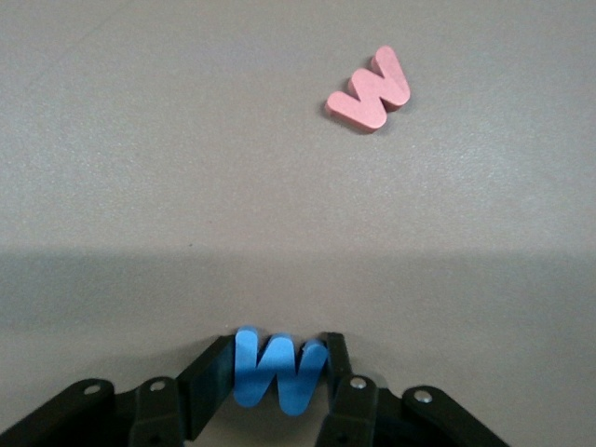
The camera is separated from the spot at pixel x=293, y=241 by 15 cm.
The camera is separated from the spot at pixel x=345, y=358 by 14 cm.
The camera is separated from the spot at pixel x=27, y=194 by 15 cm.
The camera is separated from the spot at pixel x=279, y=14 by 15 cm.
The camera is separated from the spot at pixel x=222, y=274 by 15 cm.
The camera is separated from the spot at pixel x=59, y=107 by 15 cm.
